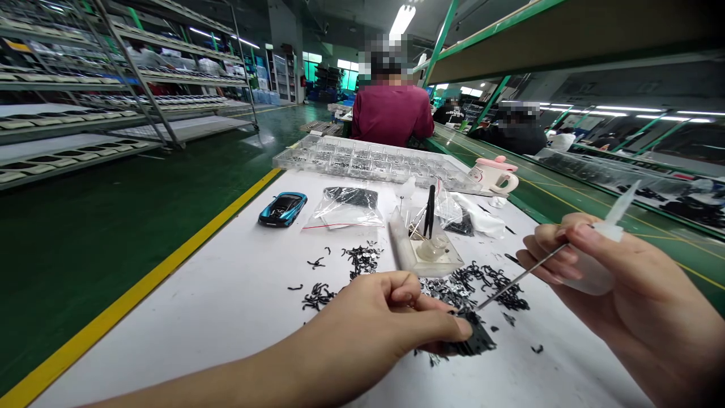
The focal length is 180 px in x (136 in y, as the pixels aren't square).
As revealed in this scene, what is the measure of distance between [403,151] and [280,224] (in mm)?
565

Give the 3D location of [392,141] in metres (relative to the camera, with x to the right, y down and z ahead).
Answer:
(0.136, -0.504, 1.100)

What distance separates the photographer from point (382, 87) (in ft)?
3.33

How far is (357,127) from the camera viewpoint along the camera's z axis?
3.584ft

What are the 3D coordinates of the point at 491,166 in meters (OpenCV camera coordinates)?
(0.332, -0.133, 0.490)

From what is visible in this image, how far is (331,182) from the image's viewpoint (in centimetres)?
40.8

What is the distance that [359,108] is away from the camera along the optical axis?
1030 mm

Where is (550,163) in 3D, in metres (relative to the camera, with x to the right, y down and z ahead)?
(1.117, -0.327, 1.112)

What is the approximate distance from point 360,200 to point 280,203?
5.29 inches

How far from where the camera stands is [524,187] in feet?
2.25

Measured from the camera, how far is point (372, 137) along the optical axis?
3.523ft

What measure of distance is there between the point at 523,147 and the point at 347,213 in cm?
185.9

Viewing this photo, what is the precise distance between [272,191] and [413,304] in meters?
0.31

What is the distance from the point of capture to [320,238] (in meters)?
0.25

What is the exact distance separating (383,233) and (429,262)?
9.2cm

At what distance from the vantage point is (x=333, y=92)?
308.54 inches

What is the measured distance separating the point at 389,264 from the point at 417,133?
124.8 centimetres

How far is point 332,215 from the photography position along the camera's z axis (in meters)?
0.29
